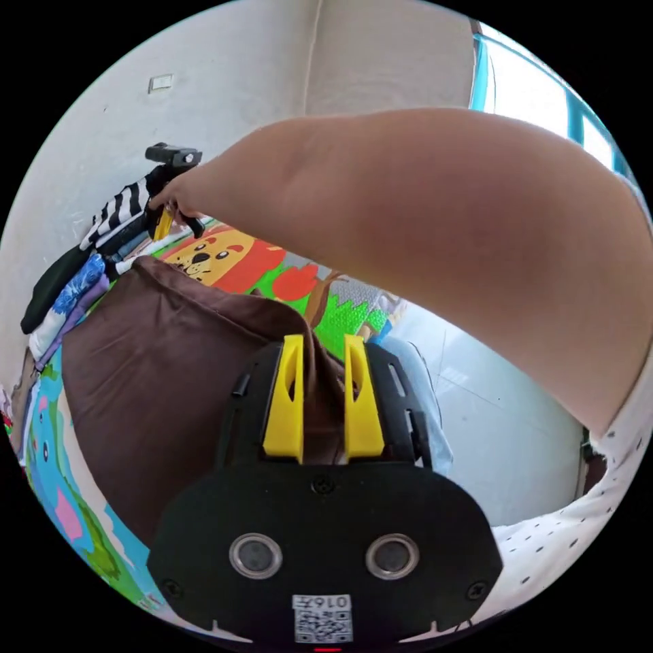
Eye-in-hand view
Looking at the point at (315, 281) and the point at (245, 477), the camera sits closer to the point at (245, 477).
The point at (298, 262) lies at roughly 41.2 cm from the camera.
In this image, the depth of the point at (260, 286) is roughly 35.9 cm.
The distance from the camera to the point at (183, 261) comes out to 39.9 cm.
